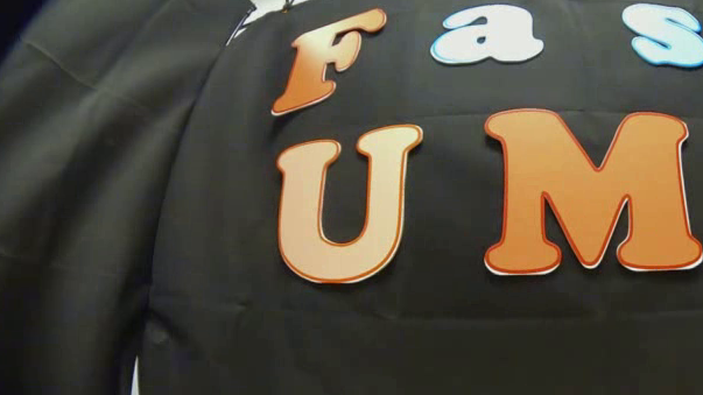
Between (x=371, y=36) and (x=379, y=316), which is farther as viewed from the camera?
(x=371, y=36)

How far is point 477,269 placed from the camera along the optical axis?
2.068 feet

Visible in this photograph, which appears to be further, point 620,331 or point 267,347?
point 267,347

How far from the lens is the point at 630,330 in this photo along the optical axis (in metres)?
0.485

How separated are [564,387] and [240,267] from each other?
73.0 cm

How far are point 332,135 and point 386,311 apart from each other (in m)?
0.442

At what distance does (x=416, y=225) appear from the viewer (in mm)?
702

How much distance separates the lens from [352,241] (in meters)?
0.725

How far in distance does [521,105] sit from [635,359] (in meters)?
0.632

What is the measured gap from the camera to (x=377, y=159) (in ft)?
2.530

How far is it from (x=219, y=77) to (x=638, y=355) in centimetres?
137.3

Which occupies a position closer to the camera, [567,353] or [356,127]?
[567,353]

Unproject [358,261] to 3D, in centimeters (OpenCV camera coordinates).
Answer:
(1.1, 13.6, 70.6)

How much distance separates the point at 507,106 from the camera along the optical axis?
71.4 centimetres

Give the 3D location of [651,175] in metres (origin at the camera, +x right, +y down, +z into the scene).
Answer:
(0.561, -0.073, 0.548)

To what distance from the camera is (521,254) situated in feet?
1.928

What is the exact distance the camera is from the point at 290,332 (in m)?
0.731

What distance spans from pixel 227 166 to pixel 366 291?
516 millimetres

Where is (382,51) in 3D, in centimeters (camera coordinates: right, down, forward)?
(4.6, -41.7, 89.1)

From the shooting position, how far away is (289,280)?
2.504 ft

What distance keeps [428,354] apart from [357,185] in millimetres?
400
